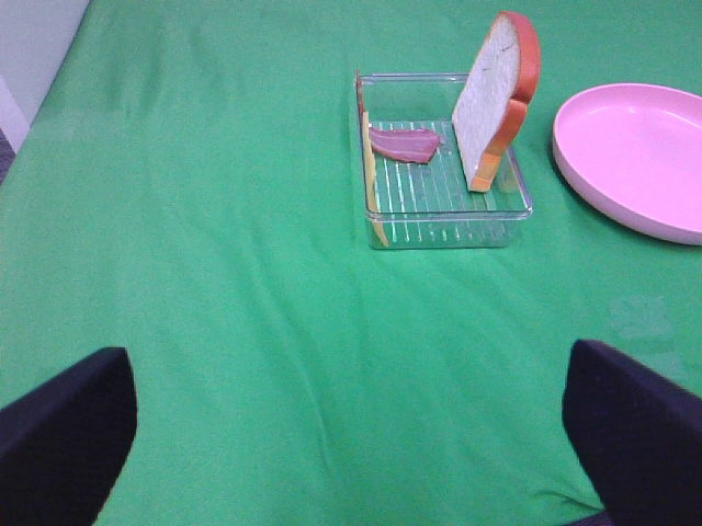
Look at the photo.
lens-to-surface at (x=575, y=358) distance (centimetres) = 11.7
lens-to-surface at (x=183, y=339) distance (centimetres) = 39.7
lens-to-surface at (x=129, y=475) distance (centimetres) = 33.6
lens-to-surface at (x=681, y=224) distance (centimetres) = 44.3
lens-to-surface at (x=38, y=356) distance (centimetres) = 38.5
